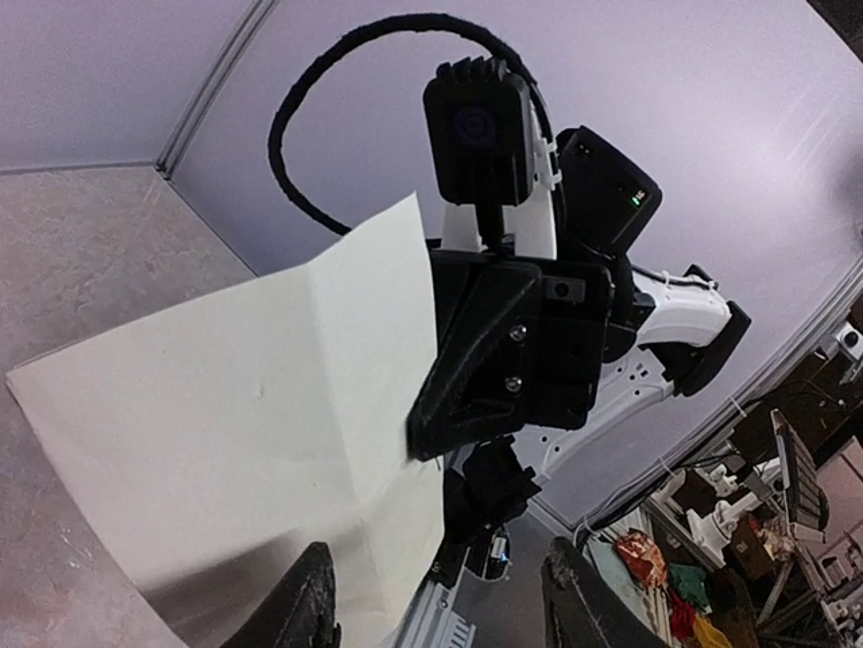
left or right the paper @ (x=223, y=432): left
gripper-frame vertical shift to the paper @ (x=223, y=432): 4 cm up
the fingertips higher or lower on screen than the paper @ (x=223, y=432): lower
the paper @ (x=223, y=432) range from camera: 8 cm
